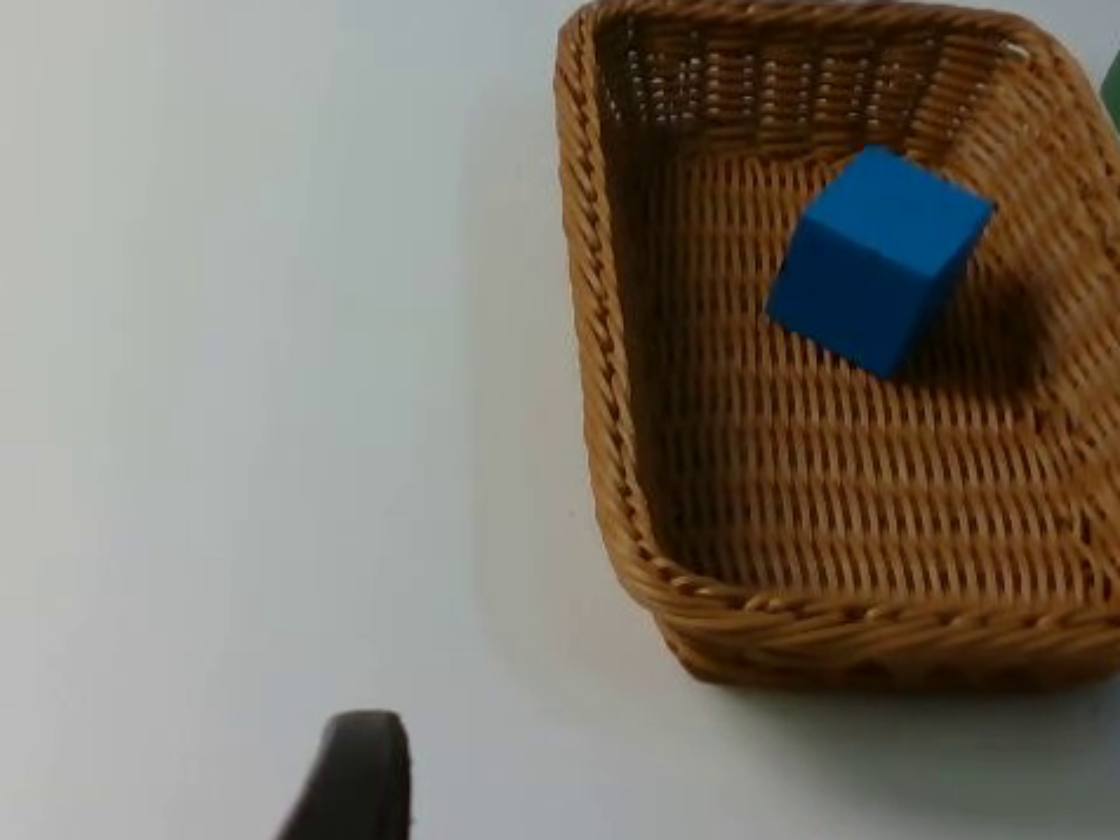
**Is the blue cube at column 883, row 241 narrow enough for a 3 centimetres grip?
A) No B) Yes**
A

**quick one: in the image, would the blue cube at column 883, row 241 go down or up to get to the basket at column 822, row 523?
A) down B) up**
A

